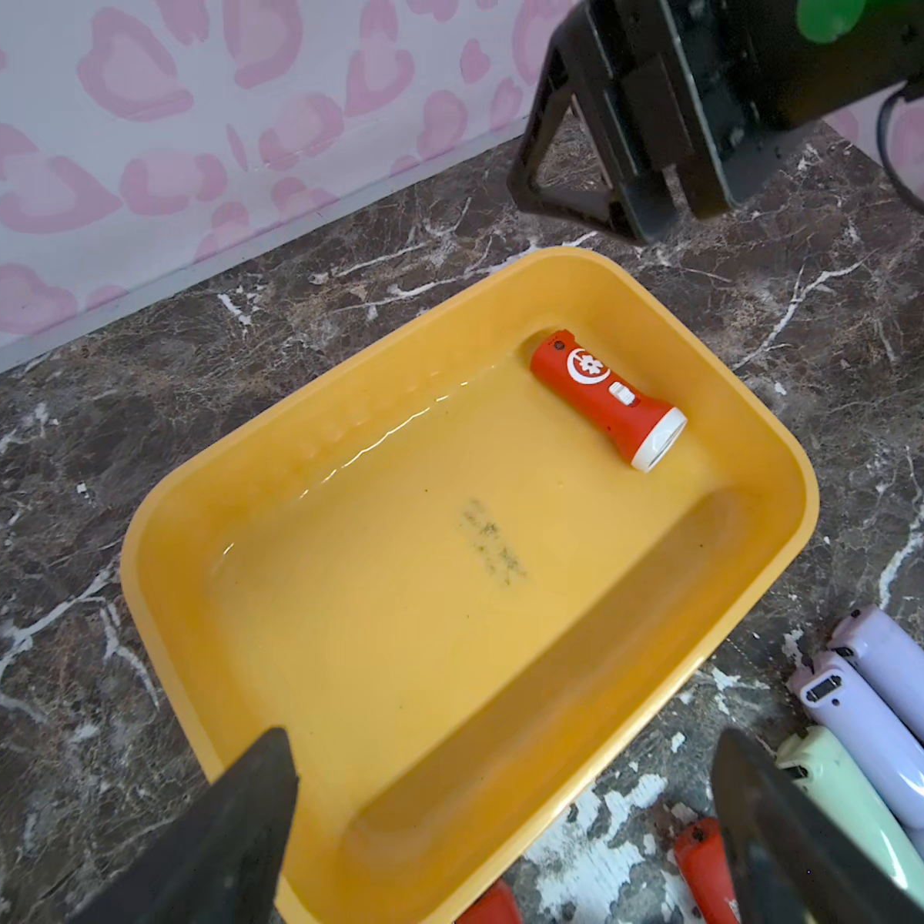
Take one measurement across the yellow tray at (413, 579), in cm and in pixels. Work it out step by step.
Actual size ≈ 25.1 cm
Edges: (270, 408), (615, 753)
Size in pixels = √((615 − 270)² + (753 − 408)²) = 488 px
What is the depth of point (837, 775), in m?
0.288
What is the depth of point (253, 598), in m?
0.326
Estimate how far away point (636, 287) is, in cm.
35.7
